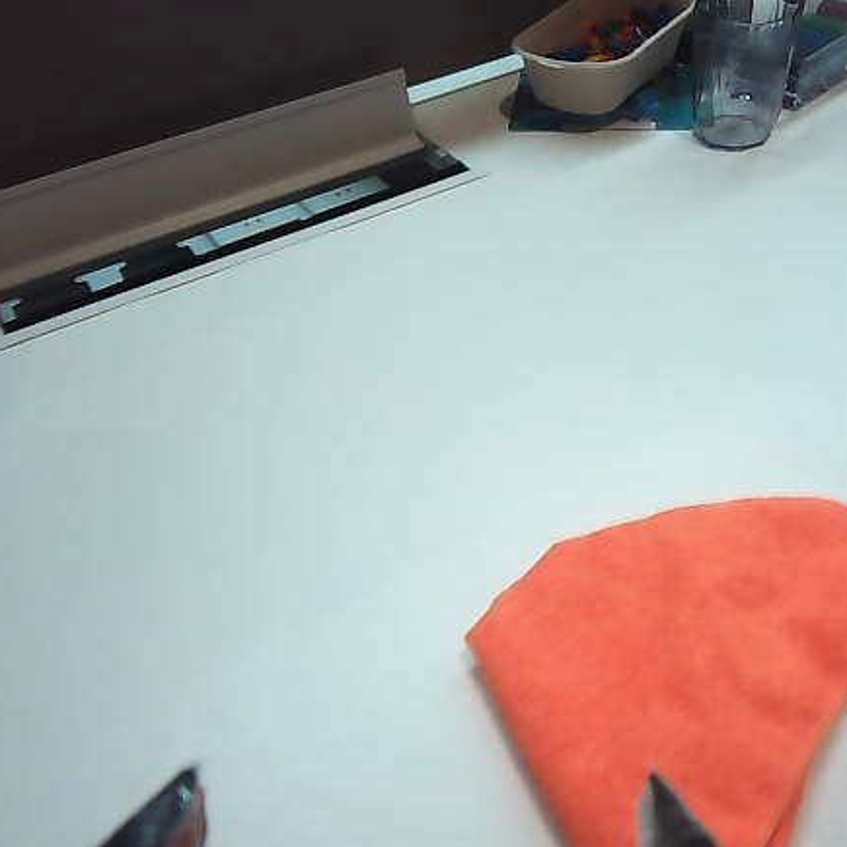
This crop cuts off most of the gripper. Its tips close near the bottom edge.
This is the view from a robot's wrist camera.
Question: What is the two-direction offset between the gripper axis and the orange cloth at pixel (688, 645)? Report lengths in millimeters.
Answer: 85 mm to the right; 172 mm down

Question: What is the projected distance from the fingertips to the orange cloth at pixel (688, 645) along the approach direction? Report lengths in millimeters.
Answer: 223 mm

